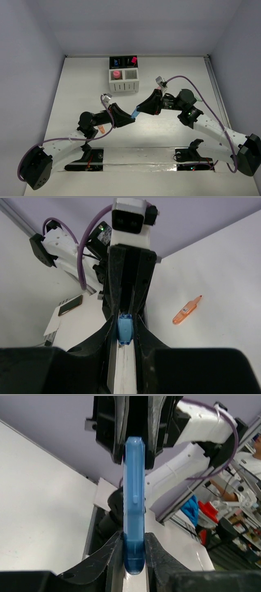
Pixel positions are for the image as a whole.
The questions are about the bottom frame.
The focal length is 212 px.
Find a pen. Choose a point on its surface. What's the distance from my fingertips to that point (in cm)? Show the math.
Where the fingertips would meet: pixel (134, 535), depth ≈ 14.9 cm
Pen: pixel (133, 493), depth ≈ 12.1 cm
Ahead = object depth - fingertip depth = 12.1 - 14.9 = -2.8 cm
Right of the fingertips ≈ 0.0 cm
Down from the fingertips ≈ -2.7 cm
Distance = √(ahead² + right² + down²) = √((-2.8)² + 0.0² + (-2.7)²) = 3.9 cm
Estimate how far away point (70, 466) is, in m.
0.703
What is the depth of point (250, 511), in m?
4.419
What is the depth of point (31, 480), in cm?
51.7
